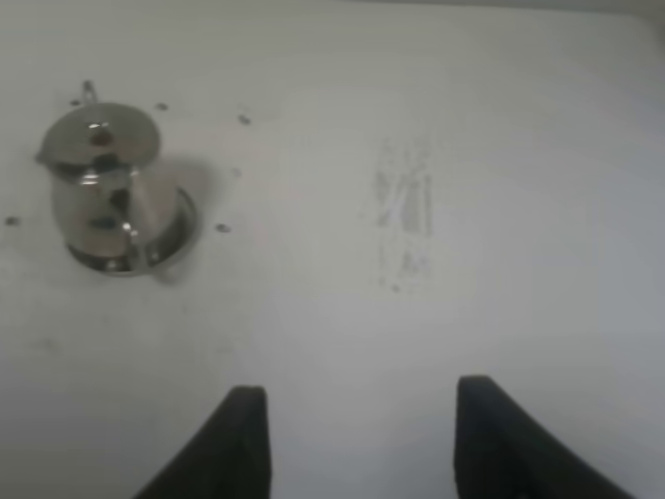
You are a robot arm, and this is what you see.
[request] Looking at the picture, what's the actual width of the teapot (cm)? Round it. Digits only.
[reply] 8
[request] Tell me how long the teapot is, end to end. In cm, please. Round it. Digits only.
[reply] 12
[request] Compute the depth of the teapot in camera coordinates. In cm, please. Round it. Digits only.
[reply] 39
